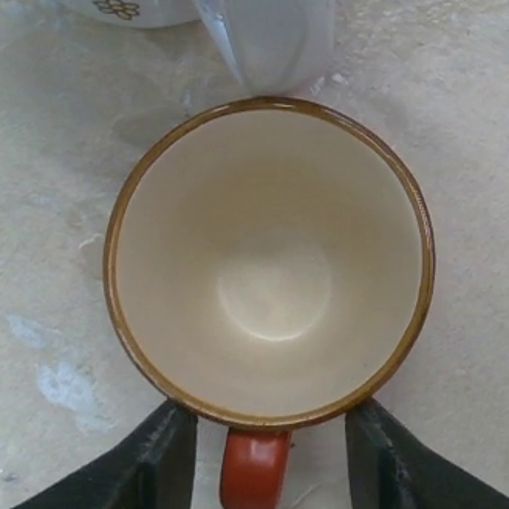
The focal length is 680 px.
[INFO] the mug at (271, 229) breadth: 63 mm
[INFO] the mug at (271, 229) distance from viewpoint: 145 mm
